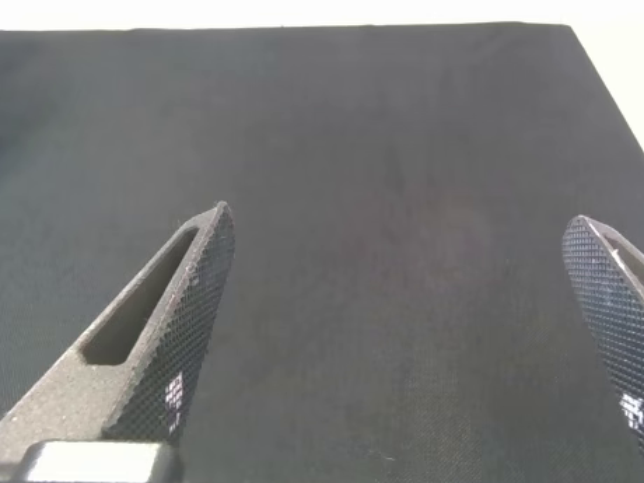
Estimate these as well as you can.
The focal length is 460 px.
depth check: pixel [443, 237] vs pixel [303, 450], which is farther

Pixel [443, 237].

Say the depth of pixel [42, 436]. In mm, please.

Approximately 74 millimetres.

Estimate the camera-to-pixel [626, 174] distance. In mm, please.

Approximately 401 millimetres.

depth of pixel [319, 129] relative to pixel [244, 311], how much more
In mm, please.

Approximately 135 millimetres.

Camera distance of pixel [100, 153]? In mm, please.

Approximately 492 millimetres.

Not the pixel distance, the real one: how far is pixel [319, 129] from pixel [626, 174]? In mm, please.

Approximately 304 millimetres.

